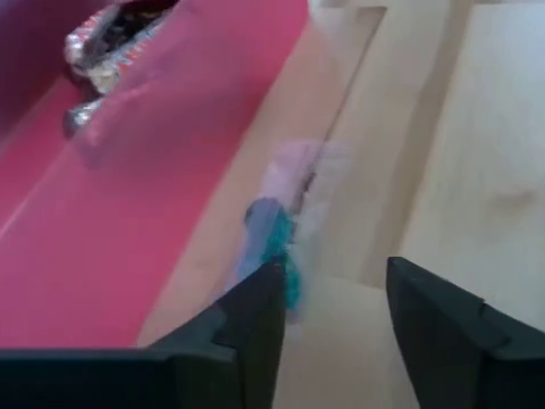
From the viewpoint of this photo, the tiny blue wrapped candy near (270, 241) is 14 cm away.
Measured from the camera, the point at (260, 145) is 17 cm away.
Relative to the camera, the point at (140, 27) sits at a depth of 23 cm.
